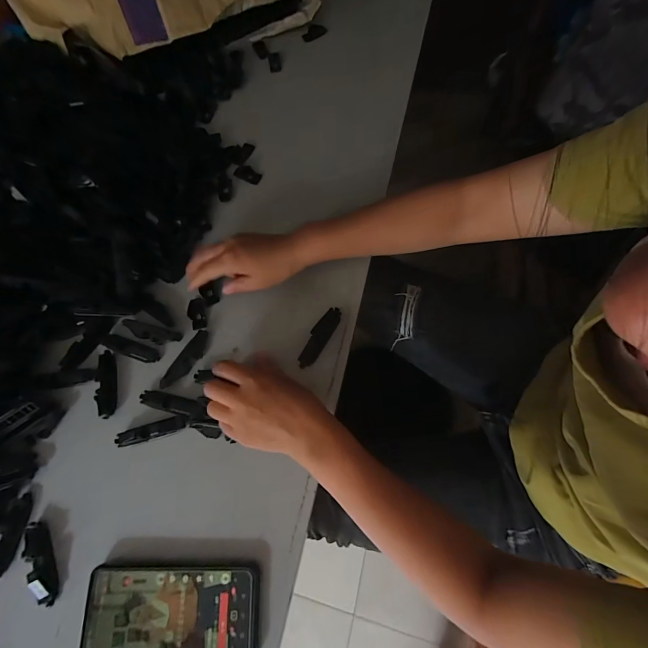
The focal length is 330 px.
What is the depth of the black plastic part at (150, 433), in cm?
38.2
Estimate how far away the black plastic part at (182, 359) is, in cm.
40.0
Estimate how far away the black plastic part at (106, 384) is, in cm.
40.2
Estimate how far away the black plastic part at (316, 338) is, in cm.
39.8
